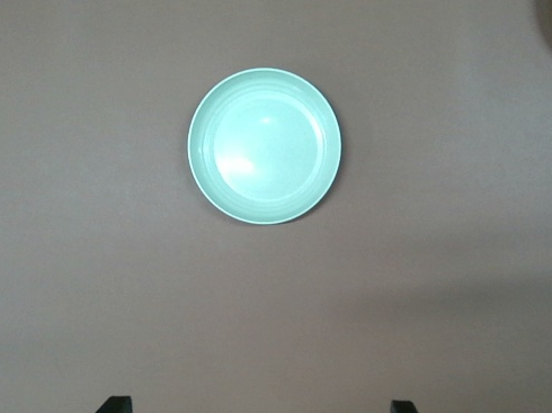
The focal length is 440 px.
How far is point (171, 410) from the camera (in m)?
0.640
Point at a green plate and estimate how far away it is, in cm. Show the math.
Pixel: (265, 136)
Edges: (264, 69), (264, 223)
Span in the image = 223 - 69 = 154 px
Real span ~ 19.8 cm
Depth = focal length * real span / span in the image = 440 * 19.8 / 154 = 56.6 cm
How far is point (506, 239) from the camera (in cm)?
59.9
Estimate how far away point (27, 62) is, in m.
0.586
